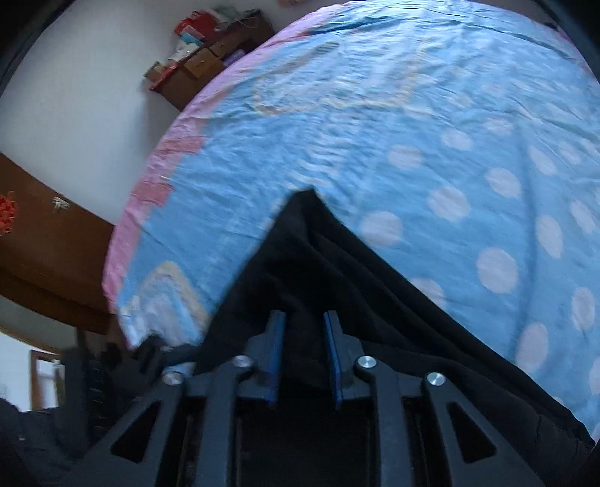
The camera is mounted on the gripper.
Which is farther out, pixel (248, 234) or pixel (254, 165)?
pixel (254, 165)
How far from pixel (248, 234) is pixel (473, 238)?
about 19.7 centimetres
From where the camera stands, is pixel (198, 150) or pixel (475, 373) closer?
pixel (475, 373)
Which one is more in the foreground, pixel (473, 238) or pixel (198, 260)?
pixel (473, 238)
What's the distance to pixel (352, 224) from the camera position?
about 17.5 centimetres
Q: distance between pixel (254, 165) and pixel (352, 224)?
about 16.3 centimetres
